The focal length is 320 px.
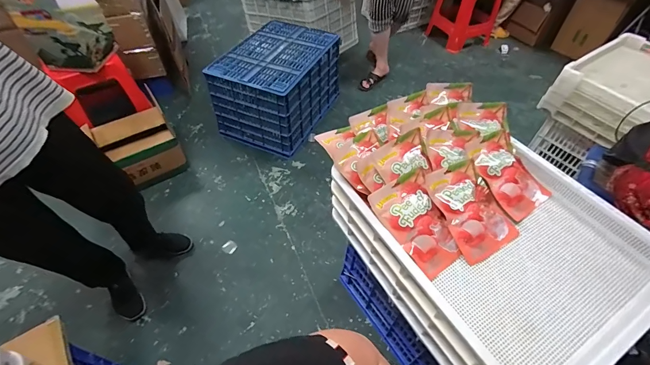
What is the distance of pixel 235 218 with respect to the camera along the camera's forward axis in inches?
58.55

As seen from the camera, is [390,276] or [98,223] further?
[98,223]

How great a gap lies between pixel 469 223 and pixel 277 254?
2.898 ft

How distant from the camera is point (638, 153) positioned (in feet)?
2.885

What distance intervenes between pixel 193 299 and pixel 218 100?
3.251 feet

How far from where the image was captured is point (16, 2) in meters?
1.181

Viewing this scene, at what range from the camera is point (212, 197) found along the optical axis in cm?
155.3

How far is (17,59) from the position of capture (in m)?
0.630

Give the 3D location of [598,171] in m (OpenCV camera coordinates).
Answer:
(0.904, -0.037, 1.056)

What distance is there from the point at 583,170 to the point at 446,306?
2.599 feet

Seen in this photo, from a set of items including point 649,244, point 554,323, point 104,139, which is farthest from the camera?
point 104,139

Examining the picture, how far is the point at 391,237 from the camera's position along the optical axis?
2.260 ft

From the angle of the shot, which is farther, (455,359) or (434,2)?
(434,2)

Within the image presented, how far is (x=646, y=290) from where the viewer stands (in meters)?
0.637

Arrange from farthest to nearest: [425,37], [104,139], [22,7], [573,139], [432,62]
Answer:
[425,37] > [432,62] > [104,139] > [573,139] > [22,7]

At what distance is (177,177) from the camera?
1601 millimetres

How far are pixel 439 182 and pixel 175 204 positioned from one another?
1242 mm

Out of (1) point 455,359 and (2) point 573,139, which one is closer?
(1) point 455,359

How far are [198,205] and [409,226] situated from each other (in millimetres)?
1124

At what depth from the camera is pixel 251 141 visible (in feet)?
5.753

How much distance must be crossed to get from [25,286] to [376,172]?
142.6 centimetres

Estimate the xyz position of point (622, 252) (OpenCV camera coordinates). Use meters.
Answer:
(0.654, 0.155, 0.703)

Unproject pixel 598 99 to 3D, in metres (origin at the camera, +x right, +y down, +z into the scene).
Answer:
(0.969, -0.295, 1.135)
